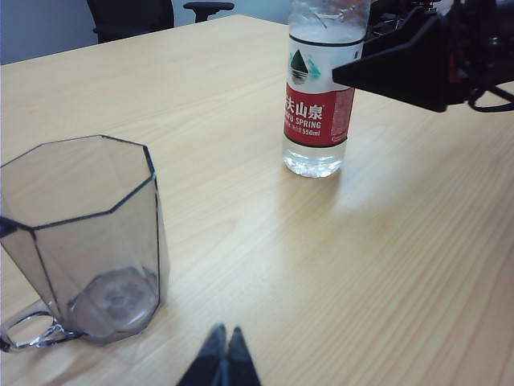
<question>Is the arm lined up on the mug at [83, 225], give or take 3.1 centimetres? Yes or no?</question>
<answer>no</answer>
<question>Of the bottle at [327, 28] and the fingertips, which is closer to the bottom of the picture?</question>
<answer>the fingertips</answer>
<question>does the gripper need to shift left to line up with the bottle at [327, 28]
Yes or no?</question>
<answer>no</answer>
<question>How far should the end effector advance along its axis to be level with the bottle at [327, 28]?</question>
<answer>about 23.6 centimetres</answer>
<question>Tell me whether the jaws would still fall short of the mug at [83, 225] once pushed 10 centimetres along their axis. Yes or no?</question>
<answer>no</answer>
